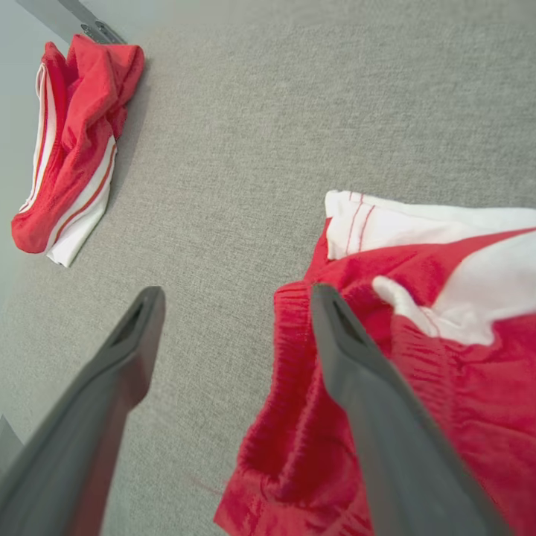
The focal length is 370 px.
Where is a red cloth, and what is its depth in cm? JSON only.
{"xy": [92, 79], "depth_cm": 32.3}
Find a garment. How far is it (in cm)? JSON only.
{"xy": [522, 306], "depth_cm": 10.6}
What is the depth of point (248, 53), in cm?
28.0
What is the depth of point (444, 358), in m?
0.111
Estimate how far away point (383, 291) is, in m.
0.131
